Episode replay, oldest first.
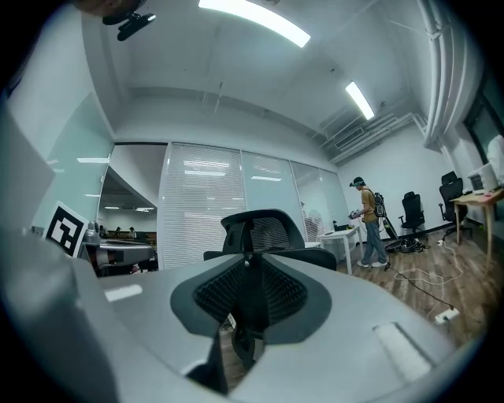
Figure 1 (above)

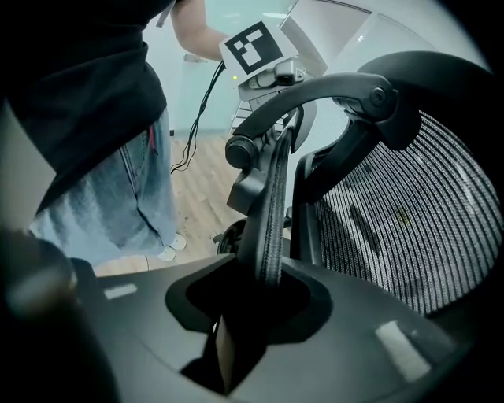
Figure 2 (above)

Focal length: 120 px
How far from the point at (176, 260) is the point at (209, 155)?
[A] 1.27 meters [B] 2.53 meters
A
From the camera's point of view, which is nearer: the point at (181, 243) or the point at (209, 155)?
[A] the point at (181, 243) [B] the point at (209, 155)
A
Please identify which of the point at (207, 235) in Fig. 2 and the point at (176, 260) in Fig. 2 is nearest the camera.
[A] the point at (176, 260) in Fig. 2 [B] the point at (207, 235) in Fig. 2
A
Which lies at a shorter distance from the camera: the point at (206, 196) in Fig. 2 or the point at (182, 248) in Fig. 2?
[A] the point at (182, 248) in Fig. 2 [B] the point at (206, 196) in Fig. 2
A
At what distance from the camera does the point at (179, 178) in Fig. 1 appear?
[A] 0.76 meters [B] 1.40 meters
B
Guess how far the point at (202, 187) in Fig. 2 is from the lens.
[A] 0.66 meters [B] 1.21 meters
B
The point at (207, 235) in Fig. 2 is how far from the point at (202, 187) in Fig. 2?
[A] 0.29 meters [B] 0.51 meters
B
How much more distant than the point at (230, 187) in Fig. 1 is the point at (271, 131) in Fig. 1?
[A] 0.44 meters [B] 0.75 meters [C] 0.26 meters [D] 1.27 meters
B
